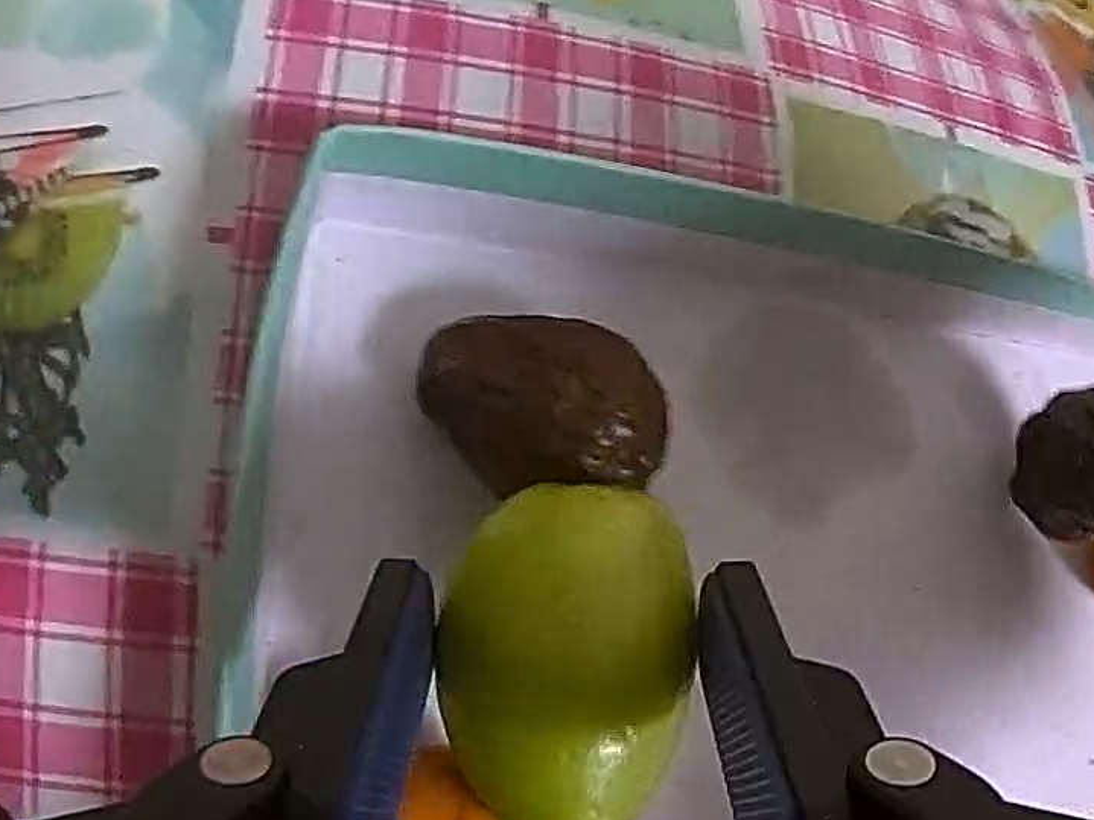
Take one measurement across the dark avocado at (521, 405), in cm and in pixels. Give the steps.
Real span ~ 4.0 cm
Edge pixels: (421, 409), (667, 401)
Apparent span = sqrt((667 - 421)**2 + (409 - 401)**2) = 246 px
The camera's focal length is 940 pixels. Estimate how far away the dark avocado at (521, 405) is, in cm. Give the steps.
Depth = focal length * real span / apparent span = 940 * 4.0 / 246 = 15.3 cm
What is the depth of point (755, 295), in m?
0.195
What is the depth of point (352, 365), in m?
0.159
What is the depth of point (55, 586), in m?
0.133
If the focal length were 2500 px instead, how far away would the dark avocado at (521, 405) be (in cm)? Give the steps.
Depth = focal length * real span / apparent span = 2500 * 4.0 / 246 = 40.7 cm
